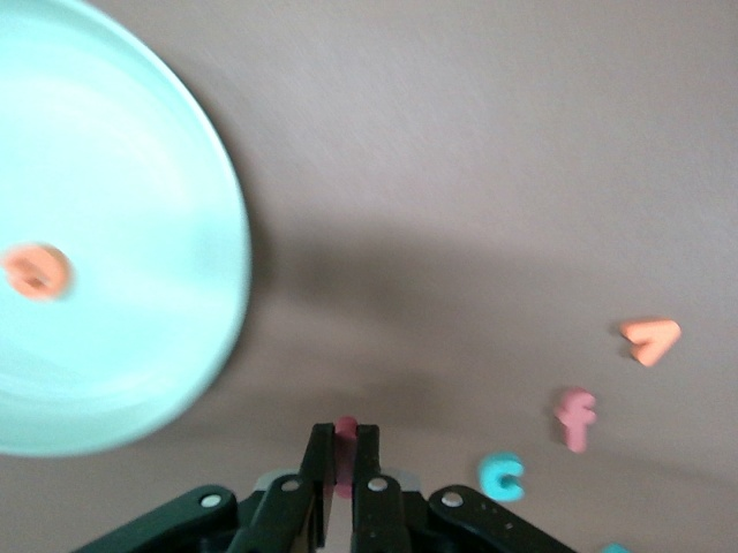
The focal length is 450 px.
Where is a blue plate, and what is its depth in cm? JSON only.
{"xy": [119, 177], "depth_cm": 19.6}
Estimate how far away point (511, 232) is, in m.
0.211
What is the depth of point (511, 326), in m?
0.222
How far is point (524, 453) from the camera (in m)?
0.238
